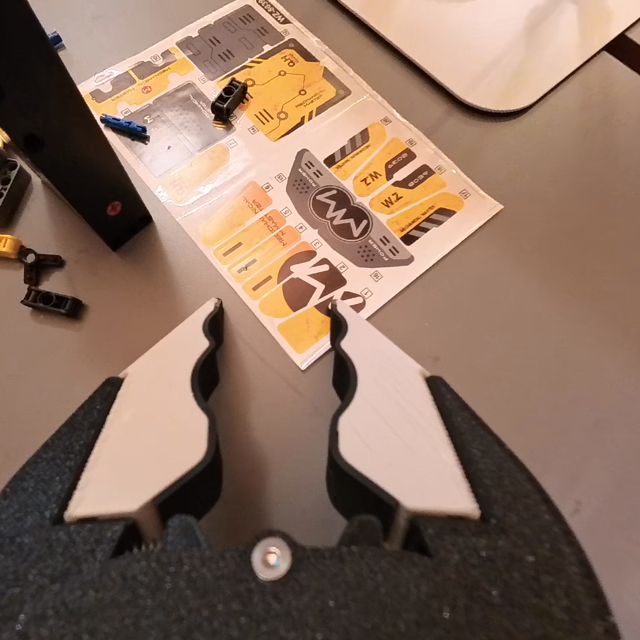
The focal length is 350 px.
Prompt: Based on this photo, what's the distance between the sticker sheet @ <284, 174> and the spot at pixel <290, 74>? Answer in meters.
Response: 0.07 metres

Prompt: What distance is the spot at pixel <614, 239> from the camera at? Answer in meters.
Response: 0.19 metres

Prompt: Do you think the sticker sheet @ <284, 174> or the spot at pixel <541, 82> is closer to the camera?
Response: the sticker sheet @ <284, 174>

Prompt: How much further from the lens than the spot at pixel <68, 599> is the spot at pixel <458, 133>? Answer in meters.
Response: 0.16 metres

